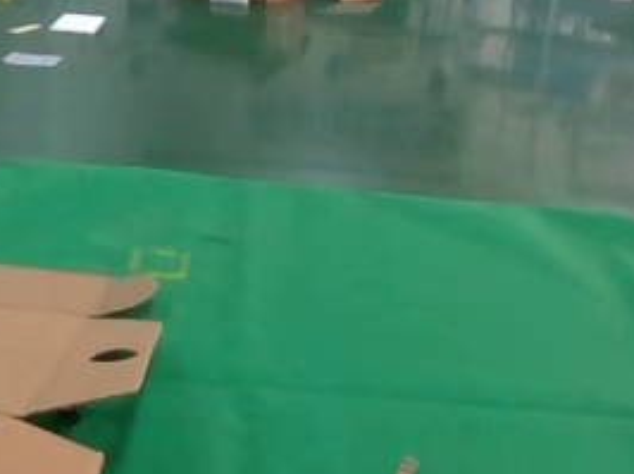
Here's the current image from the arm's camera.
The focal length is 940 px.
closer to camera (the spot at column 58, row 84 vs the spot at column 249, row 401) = spot at column 249, row 401
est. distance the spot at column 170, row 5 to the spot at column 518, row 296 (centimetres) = 345.3
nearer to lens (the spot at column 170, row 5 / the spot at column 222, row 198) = spot at column 222, row 198
